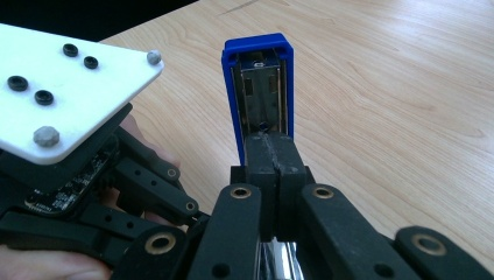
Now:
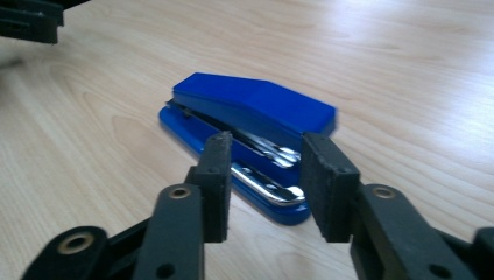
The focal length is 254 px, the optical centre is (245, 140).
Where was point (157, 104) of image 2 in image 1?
hidden
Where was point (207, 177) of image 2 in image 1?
on the gripper
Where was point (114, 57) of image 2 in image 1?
[193, 109]
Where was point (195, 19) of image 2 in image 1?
hidden
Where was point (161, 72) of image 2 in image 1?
hidden
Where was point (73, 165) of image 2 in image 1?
hidden
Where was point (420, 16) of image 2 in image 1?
out of view
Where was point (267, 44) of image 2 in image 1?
[374, 128]
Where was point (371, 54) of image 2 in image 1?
out of view
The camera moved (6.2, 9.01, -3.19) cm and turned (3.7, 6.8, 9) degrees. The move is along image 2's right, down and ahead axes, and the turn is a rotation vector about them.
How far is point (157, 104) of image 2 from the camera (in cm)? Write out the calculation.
Same point in image 1: hidden, so can't triangulate
Depth by eye: about 22.0 cm
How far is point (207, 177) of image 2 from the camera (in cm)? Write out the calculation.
Same point in image 1: it moves with the camera, so can't triangulate
Depth by eye: about 7.1 cm
